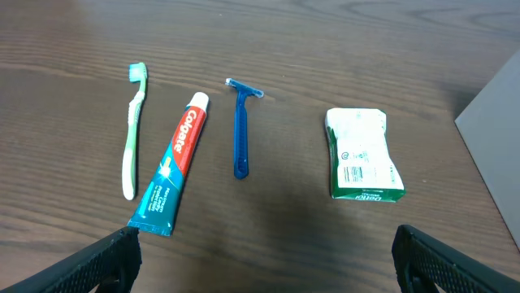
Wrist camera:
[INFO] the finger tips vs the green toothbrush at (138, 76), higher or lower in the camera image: lower
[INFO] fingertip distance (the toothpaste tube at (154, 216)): 13.8 cm
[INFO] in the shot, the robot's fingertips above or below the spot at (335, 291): above
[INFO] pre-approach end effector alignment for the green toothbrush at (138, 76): left 14.6 cm, then up 1.0 cm
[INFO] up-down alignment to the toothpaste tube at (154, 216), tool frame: down 6.6 cm
